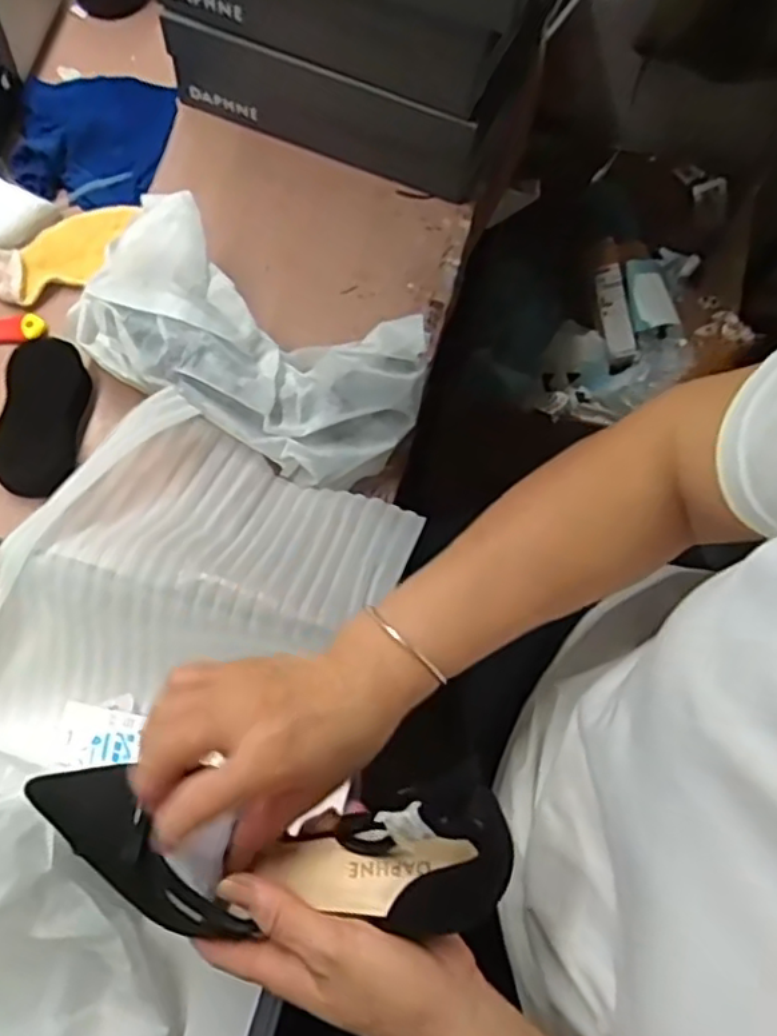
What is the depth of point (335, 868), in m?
0.35
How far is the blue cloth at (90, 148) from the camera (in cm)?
74.8
